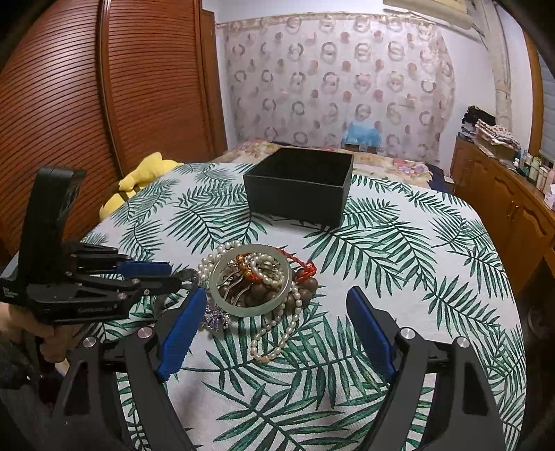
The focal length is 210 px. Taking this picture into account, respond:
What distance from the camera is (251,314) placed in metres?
0.154

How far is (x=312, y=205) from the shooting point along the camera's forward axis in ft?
0.828

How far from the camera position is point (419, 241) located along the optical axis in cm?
22.6

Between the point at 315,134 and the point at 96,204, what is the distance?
196.4 cm

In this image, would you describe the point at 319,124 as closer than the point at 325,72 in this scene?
No

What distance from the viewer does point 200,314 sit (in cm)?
10.5

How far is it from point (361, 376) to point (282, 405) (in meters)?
0.061

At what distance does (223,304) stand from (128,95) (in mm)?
1106

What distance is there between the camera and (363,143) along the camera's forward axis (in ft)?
5.612

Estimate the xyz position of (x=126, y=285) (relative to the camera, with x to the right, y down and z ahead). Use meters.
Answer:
(-0.115, 0.040, 0.131)

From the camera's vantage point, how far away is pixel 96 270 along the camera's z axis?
0.498ft

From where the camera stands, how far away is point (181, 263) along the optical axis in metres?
0.232

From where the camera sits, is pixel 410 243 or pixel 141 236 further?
pixel 141 236

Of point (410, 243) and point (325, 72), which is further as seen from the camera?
point (325, 72)

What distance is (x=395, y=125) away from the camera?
1.603 m

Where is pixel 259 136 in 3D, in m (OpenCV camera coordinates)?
(-0.187, -1.086, 2.211)

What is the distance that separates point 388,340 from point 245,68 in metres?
2.478

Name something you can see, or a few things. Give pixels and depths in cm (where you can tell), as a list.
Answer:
- yellow plush toy [139,177]: 64.6 cm
- patterned curtain [330,76]: 156.7 cm
- wooden wardrobe [87,104]
- jade bangle [250,281]
